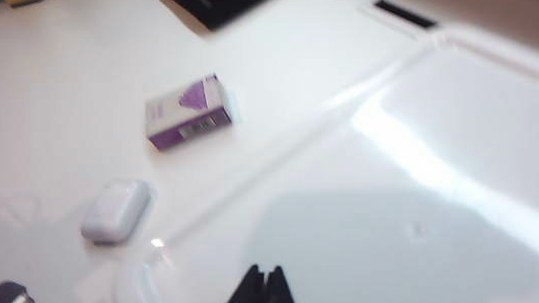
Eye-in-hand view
the purple-and-white box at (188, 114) left or right of hand: left
distance from camera to the purple-and-white box: 42.5 cm
the white earbud case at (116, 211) sideways correction: left 15.1 cm
the white earbud case distance along gripper axis: 20.7 cm
